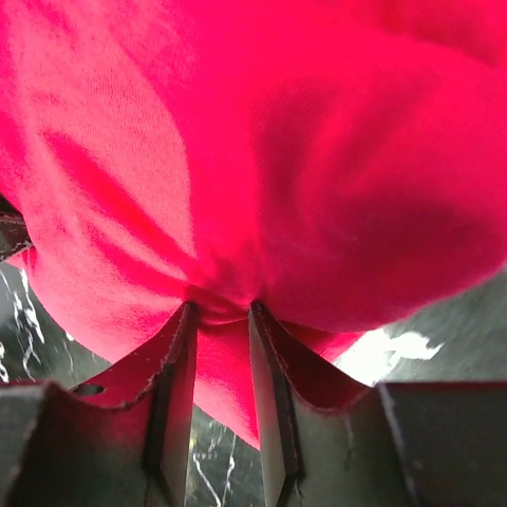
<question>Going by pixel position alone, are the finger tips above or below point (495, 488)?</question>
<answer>above</answer>
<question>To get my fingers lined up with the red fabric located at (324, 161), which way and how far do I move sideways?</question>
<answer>0.026 m to the right</answer>
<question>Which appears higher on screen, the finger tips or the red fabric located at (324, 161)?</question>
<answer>the red fabric located at (324, 161)</answer>
